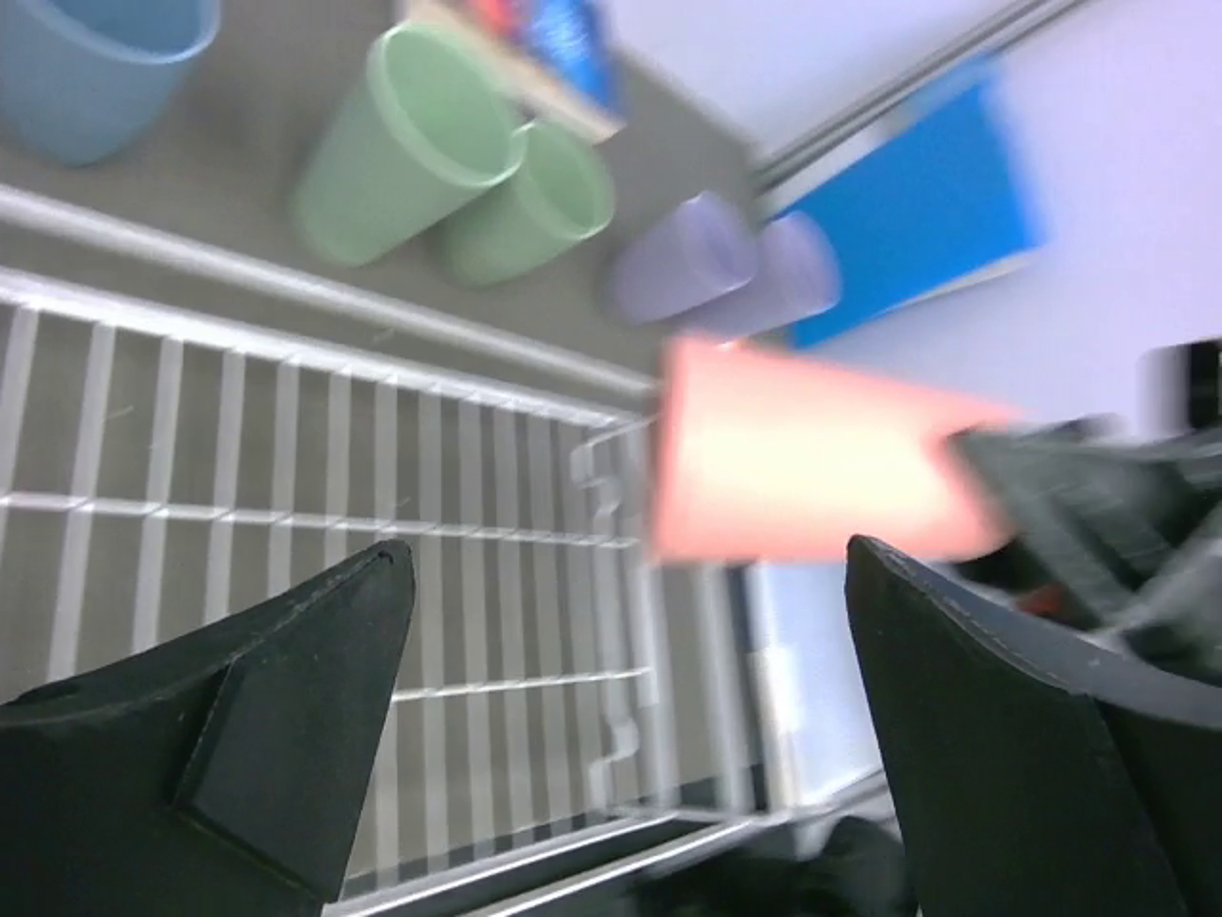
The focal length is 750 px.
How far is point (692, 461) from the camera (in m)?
0.237
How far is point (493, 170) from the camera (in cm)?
40.7
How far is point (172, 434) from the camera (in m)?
0.363
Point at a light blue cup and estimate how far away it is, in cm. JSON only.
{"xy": [90, 67], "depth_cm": 29.3}
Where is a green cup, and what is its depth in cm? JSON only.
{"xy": [422, 170], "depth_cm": 36.4}
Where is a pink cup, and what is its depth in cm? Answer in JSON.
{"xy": [791, 457], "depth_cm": 24.3}
